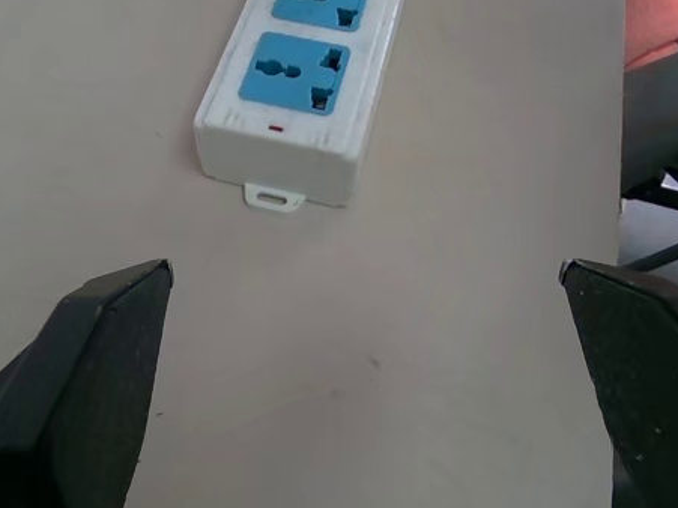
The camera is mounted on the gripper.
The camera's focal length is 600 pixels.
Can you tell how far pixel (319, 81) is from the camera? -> Measured from the camera, pixel (319, 81) is 19.4 cm away.
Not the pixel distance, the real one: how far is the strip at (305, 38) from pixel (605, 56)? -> The actual distance between the strip at (305, 38) and pixel (605, 56) is close to 13.1 cm.
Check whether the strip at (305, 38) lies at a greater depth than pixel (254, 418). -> Yes
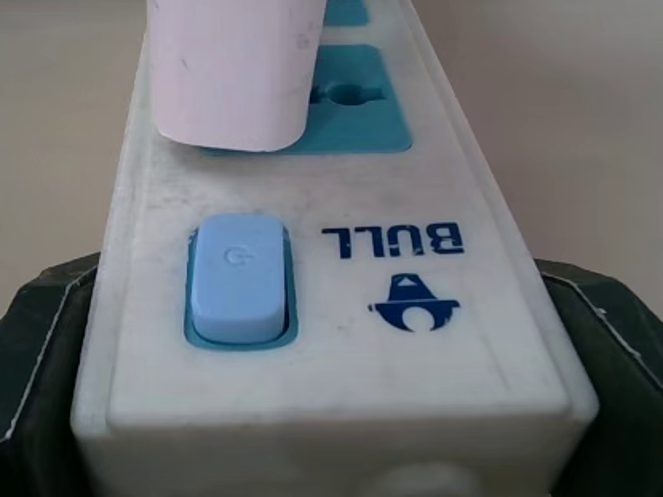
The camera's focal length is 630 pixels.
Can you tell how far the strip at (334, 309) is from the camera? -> Measured from the camera, the strip at (334, 309) is 7.5 cm away.
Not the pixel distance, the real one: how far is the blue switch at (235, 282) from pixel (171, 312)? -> The actual distance between the blue switch at (235, 282) and pixel (171, 312) is close to 0.8 cm.
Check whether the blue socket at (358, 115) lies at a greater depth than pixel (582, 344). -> Yes
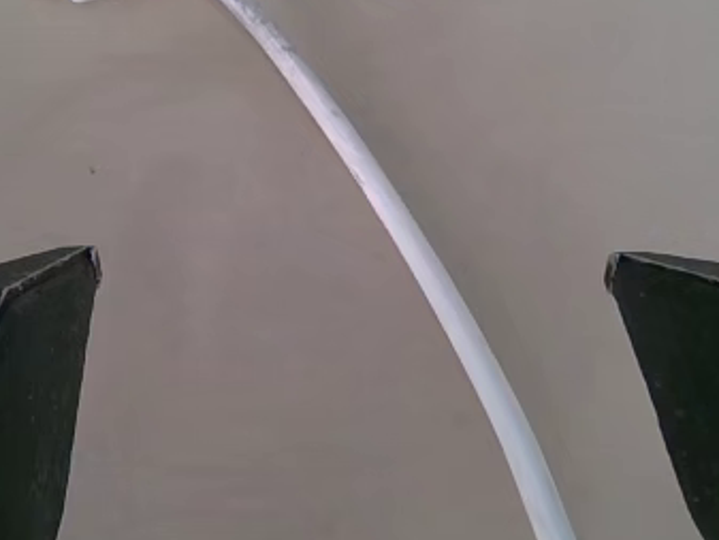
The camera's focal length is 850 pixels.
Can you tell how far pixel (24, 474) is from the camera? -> Measured from the camera, pixel (24, 474) is 7.5 cm away.
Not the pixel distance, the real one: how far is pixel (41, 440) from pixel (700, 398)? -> The actual distance between pixel (41, 440) and pixel (700, 398) is close to 6.5 cm.
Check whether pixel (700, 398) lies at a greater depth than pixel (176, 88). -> No
